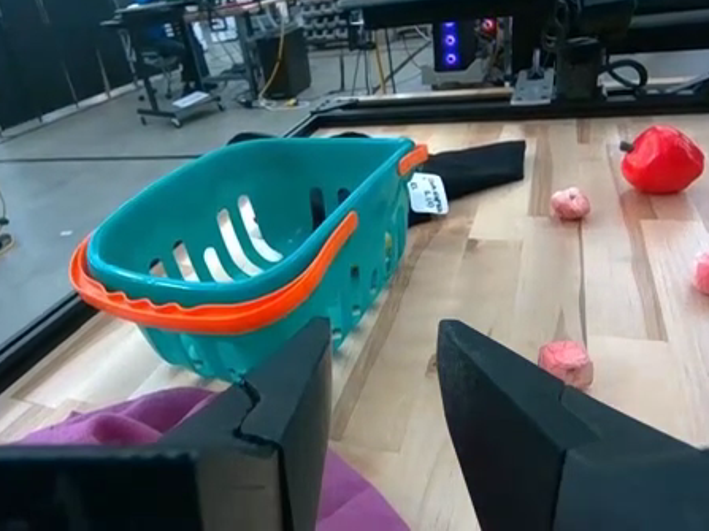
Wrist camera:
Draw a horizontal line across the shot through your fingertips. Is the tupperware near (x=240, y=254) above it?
Yes.

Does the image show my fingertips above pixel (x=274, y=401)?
Yes.

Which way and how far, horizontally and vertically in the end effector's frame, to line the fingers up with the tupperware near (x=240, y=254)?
The gripper should go 9.2 cm to the left and 9.0 cm down.

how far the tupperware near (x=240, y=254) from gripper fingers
About 32.2 cm from the tupperware near (x=240, y=254).

